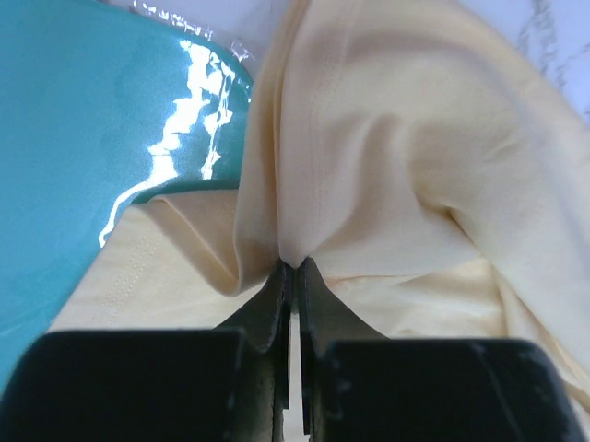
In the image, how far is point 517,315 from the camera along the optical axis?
20.8 cm

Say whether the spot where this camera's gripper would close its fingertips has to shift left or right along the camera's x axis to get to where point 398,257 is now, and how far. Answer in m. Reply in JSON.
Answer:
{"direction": "right", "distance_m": 0.051}

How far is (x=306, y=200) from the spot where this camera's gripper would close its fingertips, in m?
0.029

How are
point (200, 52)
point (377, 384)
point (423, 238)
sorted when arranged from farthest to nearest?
point (423, 238) → point (200, 52) → point (377, 384)

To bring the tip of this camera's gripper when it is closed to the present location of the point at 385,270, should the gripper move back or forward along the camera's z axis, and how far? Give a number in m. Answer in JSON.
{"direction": "forward", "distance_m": 0.034}

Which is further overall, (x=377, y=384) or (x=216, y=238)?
(x=216, y=238)

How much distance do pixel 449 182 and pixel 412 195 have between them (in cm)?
2.0

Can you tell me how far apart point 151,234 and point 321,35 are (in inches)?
4.54

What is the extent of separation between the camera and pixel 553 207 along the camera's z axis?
0.181m

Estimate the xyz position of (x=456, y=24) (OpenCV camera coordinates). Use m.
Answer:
(0.070, -0.089, 0.161)

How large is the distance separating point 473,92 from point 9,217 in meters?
0.218

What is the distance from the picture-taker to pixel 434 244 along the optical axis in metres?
0.182

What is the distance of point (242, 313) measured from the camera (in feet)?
0.292

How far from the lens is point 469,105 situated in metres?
0.168

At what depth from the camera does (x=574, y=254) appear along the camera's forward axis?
0.189 meters

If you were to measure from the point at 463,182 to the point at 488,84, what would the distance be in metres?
0.047

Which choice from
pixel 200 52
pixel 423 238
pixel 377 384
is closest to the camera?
pixel 377 384

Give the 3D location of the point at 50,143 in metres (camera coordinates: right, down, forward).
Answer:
(-0.107, -0.034, 0.153)

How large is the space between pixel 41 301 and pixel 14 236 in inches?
1.35

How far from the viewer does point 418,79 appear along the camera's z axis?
6.37 inches

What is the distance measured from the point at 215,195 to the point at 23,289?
0.103 meters

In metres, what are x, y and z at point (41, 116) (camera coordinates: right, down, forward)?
(-0.108, -0.044, 0.149)

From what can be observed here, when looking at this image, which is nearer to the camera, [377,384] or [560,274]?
[377,384]

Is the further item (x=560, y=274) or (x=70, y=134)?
(x=560, y=274)

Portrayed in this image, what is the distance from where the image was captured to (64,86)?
0.483 feet

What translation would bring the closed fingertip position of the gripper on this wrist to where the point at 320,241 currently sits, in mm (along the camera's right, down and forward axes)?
(11, -10, 12)

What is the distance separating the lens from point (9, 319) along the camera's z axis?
6.81 inches
